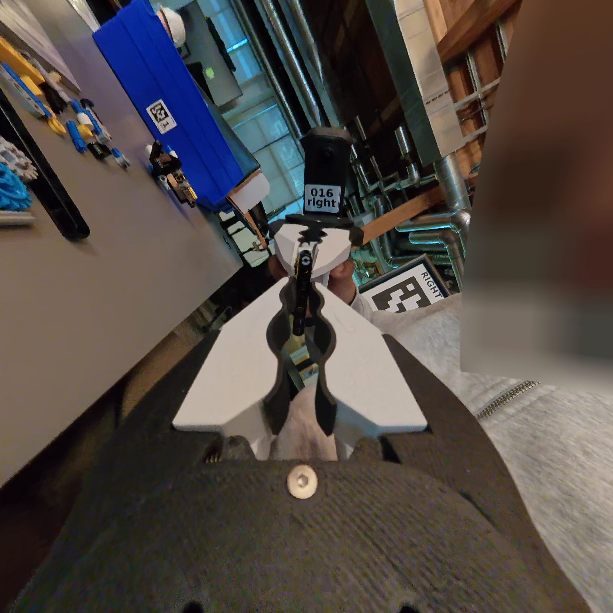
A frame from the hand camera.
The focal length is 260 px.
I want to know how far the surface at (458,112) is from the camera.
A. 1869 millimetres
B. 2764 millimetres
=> B
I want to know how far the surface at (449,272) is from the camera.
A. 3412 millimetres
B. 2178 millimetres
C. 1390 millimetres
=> A
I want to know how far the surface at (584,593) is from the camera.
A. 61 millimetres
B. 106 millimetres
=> B
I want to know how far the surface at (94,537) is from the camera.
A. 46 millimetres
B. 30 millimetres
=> A
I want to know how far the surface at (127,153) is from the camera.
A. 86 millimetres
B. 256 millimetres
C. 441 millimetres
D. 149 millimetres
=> B
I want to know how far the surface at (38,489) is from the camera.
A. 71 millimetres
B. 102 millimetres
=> B
